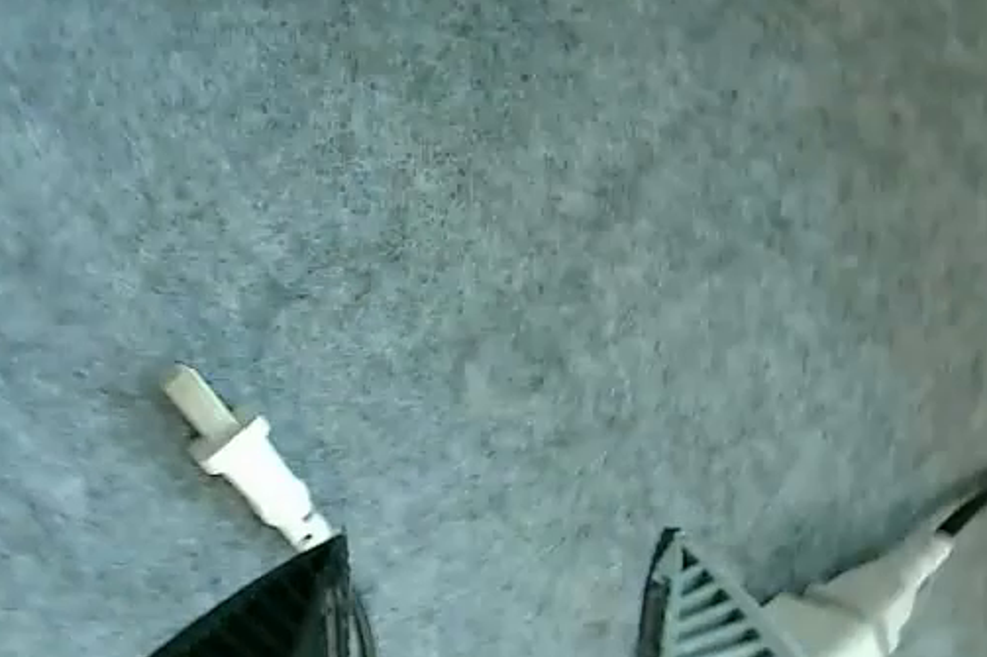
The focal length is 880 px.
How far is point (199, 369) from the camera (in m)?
0.181
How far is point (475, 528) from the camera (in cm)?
20.4
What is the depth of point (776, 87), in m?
0.209
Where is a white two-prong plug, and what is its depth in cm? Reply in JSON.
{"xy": [234, 454], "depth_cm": 17.9}
